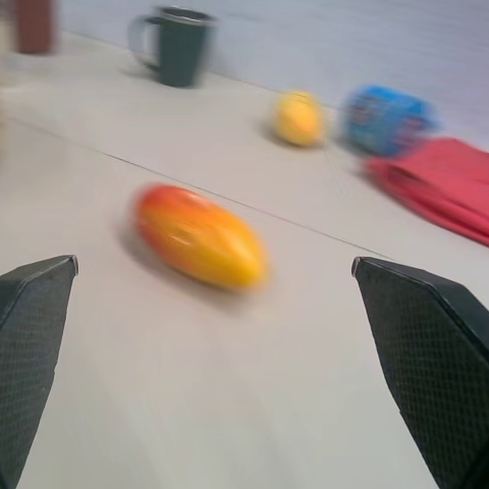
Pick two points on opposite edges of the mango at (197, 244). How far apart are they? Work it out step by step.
Real span ≈ 5.0 cm
Opposite edges: (183, 272), (218, 206)
Span in pixels = sqrt((218 - 183)^2 + (272 - 206)^2) = 75 px
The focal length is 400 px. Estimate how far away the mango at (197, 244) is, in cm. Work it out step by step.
Distance from the camera = focal length * real span / span in pixels = 400 * 5.0 / 75 = 26.7 cm
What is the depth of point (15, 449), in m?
0.067
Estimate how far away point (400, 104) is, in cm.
48.0
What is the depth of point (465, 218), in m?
0.395
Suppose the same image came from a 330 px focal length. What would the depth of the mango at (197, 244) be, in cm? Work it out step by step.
Distance from the camera = focal length * real span / span in pixels = 330 * 5.0 / 75 = 22.0 cm
